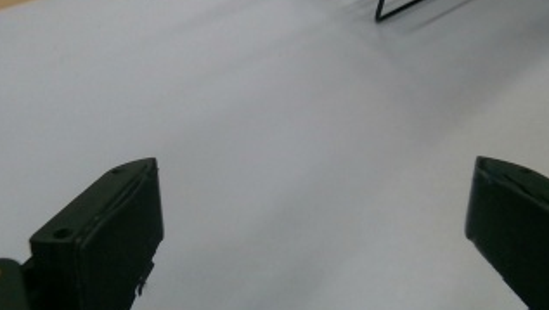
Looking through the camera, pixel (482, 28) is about 305 mm away.
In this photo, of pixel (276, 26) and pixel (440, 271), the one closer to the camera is pixel (440, 271).
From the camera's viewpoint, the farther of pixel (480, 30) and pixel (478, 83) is pixel (480, 30).
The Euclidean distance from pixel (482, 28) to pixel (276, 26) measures 169 mm.
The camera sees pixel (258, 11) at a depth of 303 mm.
